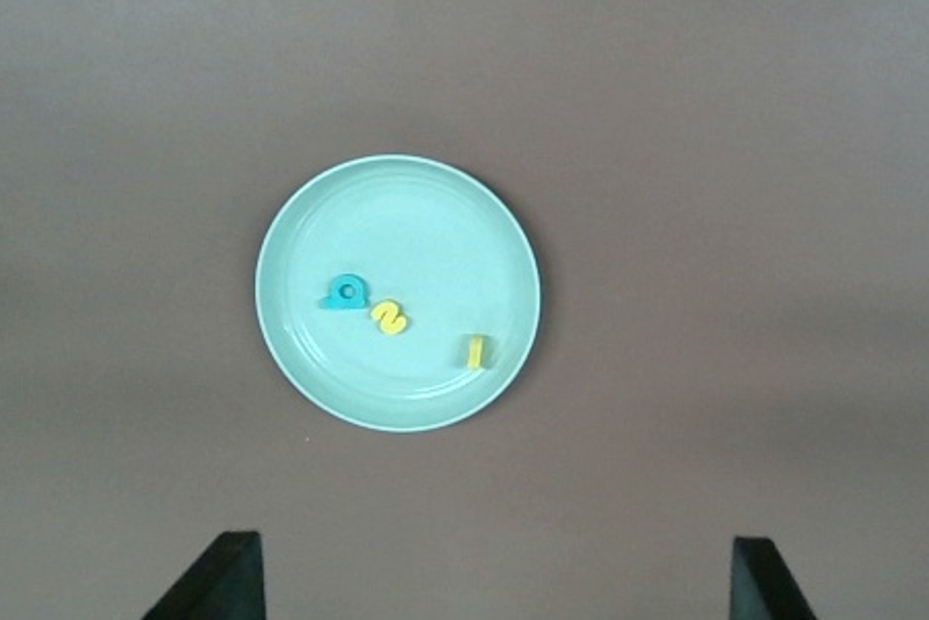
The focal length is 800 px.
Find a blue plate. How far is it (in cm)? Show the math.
Location: (408, 231)
Edges: (256, 293), (538, 293)
Size in pixels = 538 - 256 = 282 px
Actual size ≈ 19.8 cm
Distance from the camera = focal length × actual size / size in pixels = 800 × 19.8 / 282 = 56.2 cm
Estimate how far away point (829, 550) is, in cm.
61.9
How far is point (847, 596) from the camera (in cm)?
62.6
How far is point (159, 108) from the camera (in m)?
0.56
